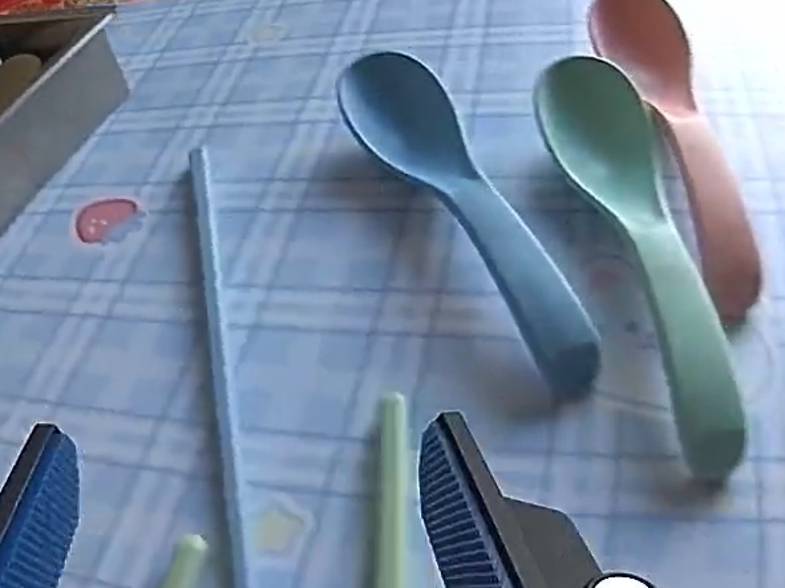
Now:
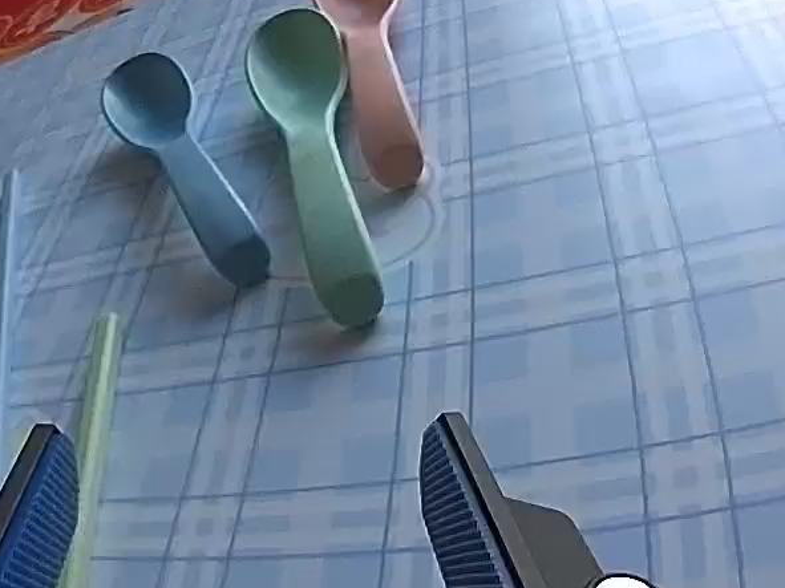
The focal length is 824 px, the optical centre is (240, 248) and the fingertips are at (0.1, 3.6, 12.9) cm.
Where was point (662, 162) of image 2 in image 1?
out of view
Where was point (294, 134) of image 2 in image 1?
[636, 228]
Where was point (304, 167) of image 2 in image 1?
[665, 278]
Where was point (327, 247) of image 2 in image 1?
[702, 388]
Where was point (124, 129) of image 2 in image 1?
[376, 145]
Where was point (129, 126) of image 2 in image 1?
[384, 144]
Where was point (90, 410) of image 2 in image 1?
[389, 522]
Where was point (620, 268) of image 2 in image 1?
out of view
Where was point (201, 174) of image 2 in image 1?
[517, 241]
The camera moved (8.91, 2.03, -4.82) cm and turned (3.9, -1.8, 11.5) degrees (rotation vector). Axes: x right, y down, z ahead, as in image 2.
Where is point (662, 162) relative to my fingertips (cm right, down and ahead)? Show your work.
Match in image 1: out of view, so can't triangulate
Depth by eye ≈ 18.7 cm
Right of the camera ≈ 10.6 cm
Down from the camera ≈ -2.2 cm
Offset = (right, down, depth) - fingertips = (10.6, -2.2, 18.7) - (0.1, 3.6, 12.9) = (10.5, -5.8, 5.8) cm
Is that point where the fingertips would close? no
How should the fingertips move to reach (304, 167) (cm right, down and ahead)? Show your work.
Match in image 1: (665, 278)
Lens distortion: too large to triangulate
Depth by eye ≈ 22.2 cm
Right of the camera = (x - centre x) × depth / focal length = (304 - 240) × 22.2 / 824 = 1.7 cm
Down from the camera = (y - centre y) × depth / focal length = (167 - 248) × 22.2 / 824 = -2.2 cm
Offset = (right, down, depth) - fingertips = (1.7, -2.2, 22.2) - (0.1, 3.6, 12.9) = (1.6, -5.8, 9.3) cm
Is that point where the fingertips would close? no
